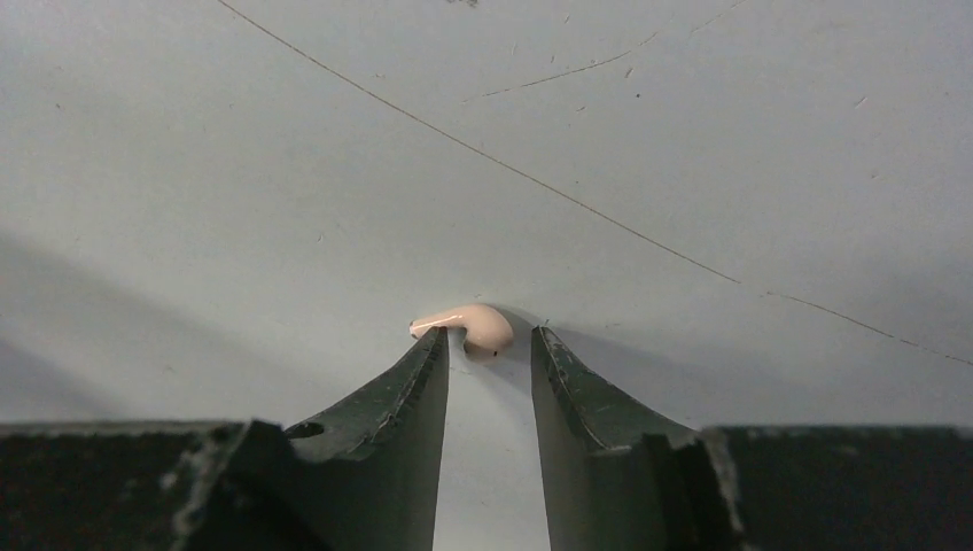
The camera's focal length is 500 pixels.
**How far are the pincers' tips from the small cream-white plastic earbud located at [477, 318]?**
approx 6 mm

